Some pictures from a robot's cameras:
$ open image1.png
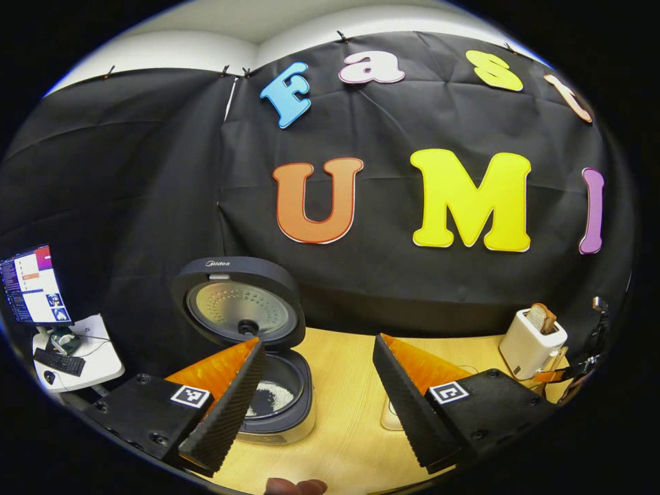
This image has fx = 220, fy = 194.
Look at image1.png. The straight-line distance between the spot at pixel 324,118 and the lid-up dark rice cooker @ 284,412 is 86.1 cm.
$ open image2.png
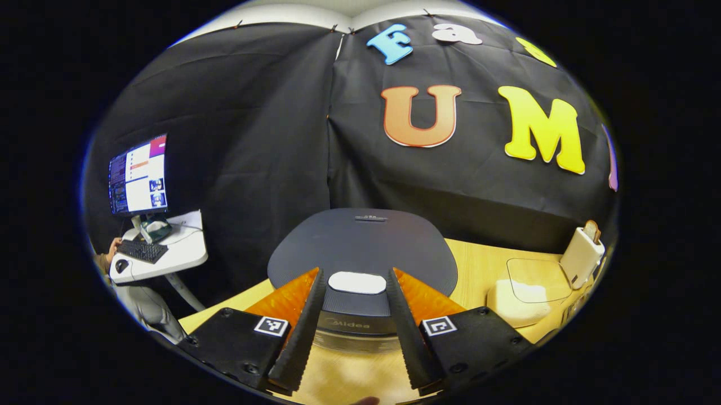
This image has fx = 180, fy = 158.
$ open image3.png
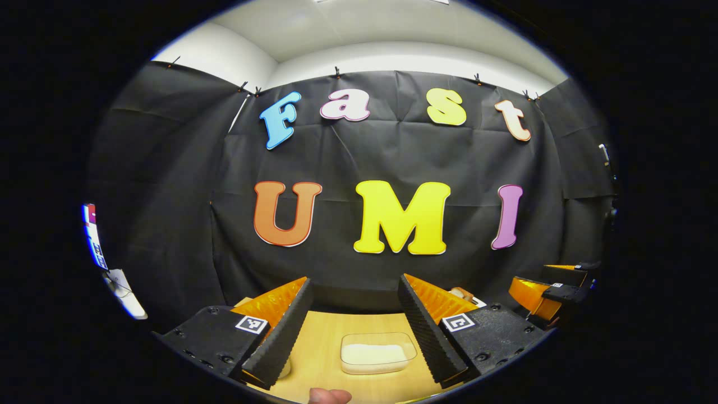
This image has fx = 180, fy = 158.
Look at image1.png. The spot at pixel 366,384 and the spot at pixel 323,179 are 66.9 cm apart.
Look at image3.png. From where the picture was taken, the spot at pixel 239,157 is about 74.3 cm away.
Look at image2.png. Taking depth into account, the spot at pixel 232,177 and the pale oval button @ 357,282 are 76.2 cm apart.
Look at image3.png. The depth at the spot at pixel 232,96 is 68.2 cm.
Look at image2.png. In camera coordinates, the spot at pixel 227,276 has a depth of 67.6 cm.
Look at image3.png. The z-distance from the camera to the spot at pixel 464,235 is 53.0 cm.
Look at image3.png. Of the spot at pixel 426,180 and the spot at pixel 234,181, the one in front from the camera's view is the spot at pixel 426,180.
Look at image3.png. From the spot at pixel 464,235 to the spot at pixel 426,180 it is 26.0 cm.
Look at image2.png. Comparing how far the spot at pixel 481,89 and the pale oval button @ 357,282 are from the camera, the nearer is the pale oval button @ 357,282.
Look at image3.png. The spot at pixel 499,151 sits 48.4 cm from the camera.
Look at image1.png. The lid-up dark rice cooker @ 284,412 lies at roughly 22.9 cm from the camera.
